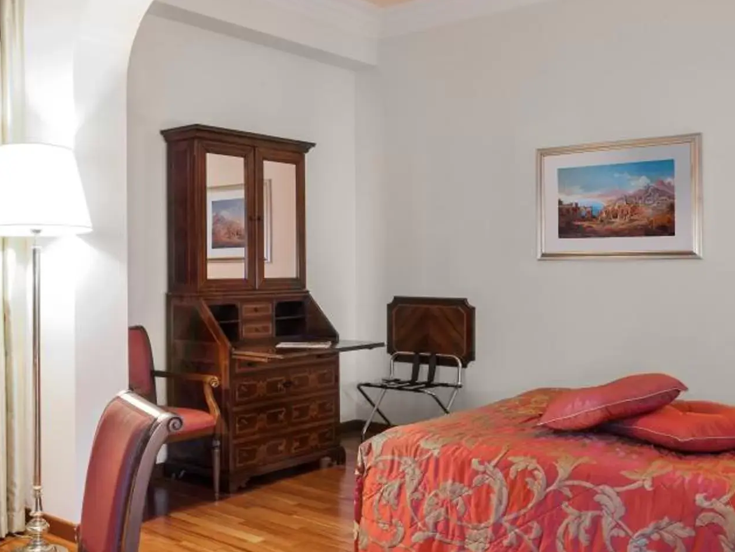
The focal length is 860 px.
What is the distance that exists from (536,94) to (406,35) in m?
1.11

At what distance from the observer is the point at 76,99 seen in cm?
384

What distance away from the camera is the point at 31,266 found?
3719mm

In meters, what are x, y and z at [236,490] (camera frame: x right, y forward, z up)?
(-0.74, 4.66, -1.19)

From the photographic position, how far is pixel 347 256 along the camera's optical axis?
646 centimetres

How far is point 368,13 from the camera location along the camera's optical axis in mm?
6226

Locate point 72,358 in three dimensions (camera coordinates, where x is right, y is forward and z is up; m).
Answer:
(-1.37, 3.79, -0.38)

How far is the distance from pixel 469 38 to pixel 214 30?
174 cm

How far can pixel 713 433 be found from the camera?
3227 millimetres

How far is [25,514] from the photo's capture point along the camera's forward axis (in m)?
3.85

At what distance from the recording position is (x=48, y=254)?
3.88 metres

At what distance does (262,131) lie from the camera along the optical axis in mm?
5807

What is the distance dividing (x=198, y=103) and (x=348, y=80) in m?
1.57

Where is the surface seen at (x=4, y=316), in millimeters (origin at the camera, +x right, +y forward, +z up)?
(-1705, 3807, -189)

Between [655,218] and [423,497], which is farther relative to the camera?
[655,218]

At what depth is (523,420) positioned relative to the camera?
3778mm

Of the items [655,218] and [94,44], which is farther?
[655,218]

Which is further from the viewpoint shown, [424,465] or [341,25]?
[341,25]

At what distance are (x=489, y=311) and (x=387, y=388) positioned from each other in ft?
2.97

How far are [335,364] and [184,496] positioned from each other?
129cm

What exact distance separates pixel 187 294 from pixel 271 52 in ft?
6.25

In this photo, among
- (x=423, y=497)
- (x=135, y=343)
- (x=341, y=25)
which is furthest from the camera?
(x=341, y=25)

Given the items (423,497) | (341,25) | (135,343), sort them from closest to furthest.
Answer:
(423,497) < (135,343) < (341,25)
